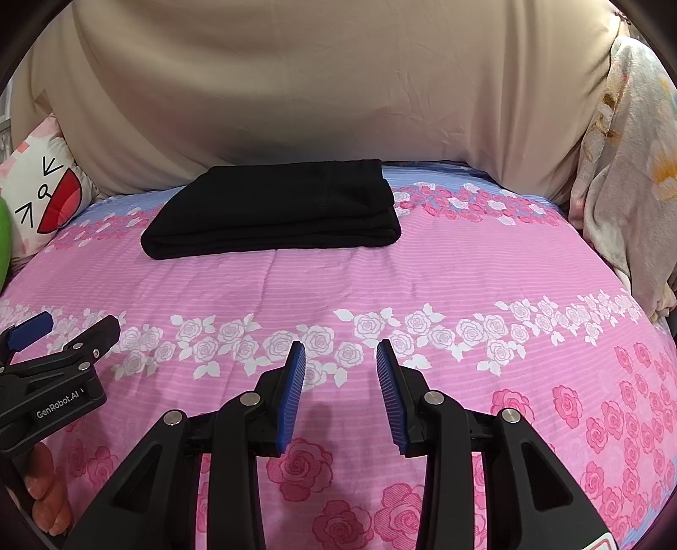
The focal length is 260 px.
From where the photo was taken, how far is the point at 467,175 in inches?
18.71

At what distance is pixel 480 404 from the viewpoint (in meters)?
0.13

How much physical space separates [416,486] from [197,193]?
0.40 metres

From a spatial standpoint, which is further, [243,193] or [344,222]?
[243,193]

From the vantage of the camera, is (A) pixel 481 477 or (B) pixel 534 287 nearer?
(A) pixel 481 477

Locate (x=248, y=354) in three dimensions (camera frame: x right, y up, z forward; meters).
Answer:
(-0.066, -0.053, 0.175)

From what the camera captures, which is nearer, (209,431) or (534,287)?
(209,431)

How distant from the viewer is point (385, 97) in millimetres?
338

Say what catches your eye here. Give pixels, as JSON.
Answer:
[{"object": "floral blanket", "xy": [626, 169]}]

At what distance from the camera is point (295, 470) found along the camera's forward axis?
4.55 inches

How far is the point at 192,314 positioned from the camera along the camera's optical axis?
203 mm

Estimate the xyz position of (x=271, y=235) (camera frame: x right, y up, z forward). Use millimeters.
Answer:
(-73, 51, 271)

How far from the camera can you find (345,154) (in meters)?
0.43

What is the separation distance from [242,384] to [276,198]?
20.9 cm

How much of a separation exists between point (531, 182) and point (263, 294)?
56.7cm

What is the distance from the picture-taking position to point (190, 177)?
46.0cm

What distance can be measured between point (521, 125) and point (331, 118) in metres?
0.36

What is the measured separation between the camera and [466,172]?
48.1 centimetres
